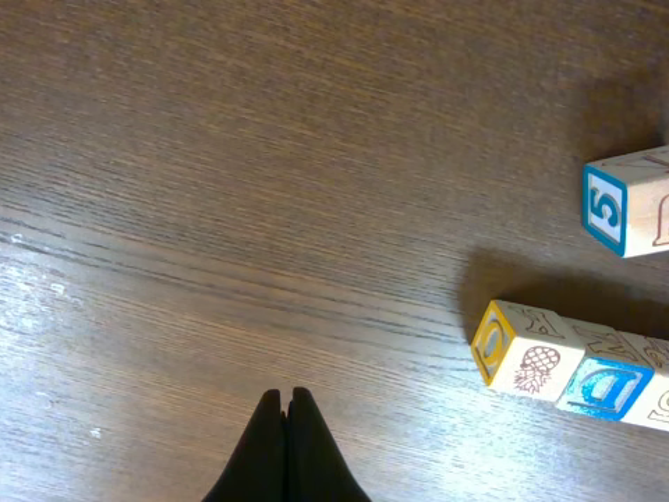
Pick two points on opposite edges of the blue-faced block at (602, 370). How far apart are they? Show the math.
True size ≈ 3.9 cm
Edges: (593, 415), (612, 329)
Size in pixels = √((612 − 593)² + (415 − 329)²) = 88 px
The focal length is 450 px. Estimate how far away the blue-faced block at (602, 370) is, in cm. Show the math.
Distance from the camera = focal length × true size ÷ size in pixels = 450 × 3.9 ÷ 88 = 19.9 cm
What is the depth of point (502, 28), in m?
0.162
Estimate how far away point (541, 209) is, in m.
0.190
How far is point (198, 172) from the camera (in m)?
0.195
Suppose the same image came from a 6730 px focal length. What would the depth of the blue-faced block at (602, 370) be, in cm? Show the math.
Distance from the camera = focal length × true size ÷ size in pixels = 6730 × 3.9 ÷ 88 = 298.3 cm
